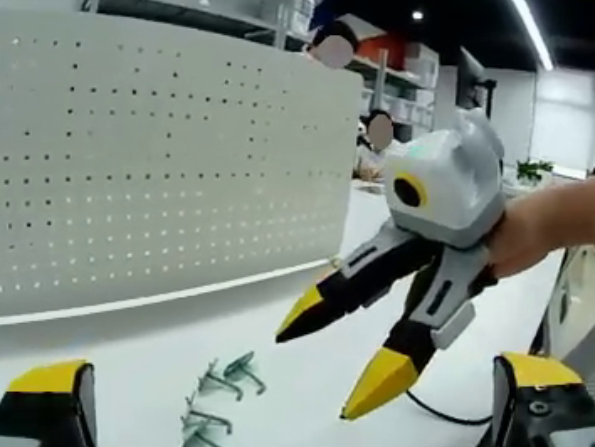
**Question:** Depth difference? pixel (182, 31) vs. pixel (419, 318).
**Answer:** Approximately 18.1 centimeters.

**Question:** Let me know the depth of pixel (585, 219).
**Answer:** Approximately 20.7 centimeters.

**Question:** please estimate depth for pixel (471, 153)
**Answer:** Approximately 19.3 centimeters.

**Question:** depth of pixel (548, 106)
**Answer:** Approximately 450.4 centimeters.

